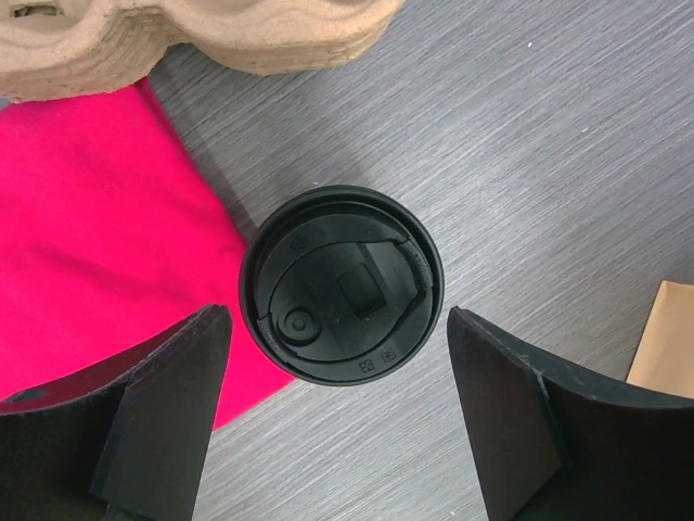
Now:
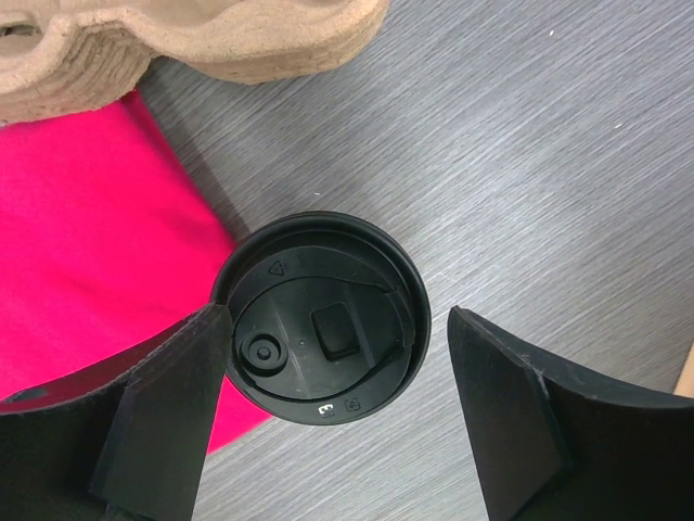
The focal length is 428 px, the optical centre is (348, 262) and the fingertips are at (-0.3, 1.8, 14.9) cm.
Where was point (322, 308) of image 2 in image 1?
[345, 270]
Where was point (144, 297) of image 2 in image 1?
[149, 280]
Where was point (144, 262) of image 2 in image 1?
[149, 245]
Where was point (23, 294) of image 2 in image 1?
[24, 278]
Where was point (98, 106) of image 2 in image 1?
[113, 89]
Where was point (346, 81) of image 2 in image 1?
[346, 79]
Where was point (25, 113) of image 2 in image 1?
[43, 91]
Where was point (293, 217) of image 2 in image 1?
[307, 194]
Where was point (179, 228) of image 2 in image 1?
[184, 212]
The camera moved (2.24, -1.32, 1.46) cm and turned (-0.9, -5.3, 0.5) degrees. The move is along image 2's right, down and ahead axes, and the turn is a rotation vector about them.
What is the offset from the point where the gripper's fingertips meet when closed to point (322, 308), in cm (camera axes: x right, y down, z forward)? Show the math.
In image 1: (345, 270)
Lens distortion: small
Corrected for the turn = (345, 270) rotated by (0.9, 5.3, -0.5) degrees = (385, 263)
Shift in x = 385 − 322 = 63 px
Pixels from centre = 385 − 348 = 37 px
Depth = (focal length × move right − pixels from centre × move ahead) / shift = (428 × 2.24 − 37 × 1.46) / 63 = (958.72 − 54.02) / 63 = 904.7 / 63 = 14.4 cm
Right of the camera = (x − centre x) × depth / focal length = (322 − 348) × 14.4 / 428 = -0.9 cm
Down from the camera = (y − centre y) × depth / focal length = (308 − 262) × 14.4 / 428 = 1.5 cm
From the fingertips = (right, down, depth) − fingertips = (-0.9, 1.5, 14.4) − (-0.3, 1.8, 14.9) = (-0.6, -0.3, -0.5) cm
Between the fingers? yes
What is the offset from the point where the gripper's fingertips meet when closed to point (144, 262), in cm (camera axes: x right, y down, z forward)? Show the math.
In image 1: (149, 245)
Lens distortion: small
Corrected for the turn = (149, 245) rotated by (0.9, 5.3, -0.5) degrees = (195, 241)
Shift in x = 195 − 144 = 51 px
Pixels from centre = 195 − 348 = -153 px
Depth = (focal length × move right − pixels from centre × move ahead) / shift = (428 × 2.24 − (-153) × 1.46) / 51 = (958.72 − (-223.38)) / 51 = 1182.1 / 51 = 23.2 cm
Right of the camera = (x − centre x) × depth / focal length = (144 − 348) × 23.2 / 428 = -11.1 cm
Down from the camera = (y − centre y) × depth / focal length = (262 − 262) × 23.2 / 428 = 0.0 cm
From the fingertips = (right, down, depth) − fingertips = (-11.1, 0.0, 23.2) − (-0.3, 1.8, 14.9) = (-10.8, -1.8, 8.3) cm
Between the fingers? no
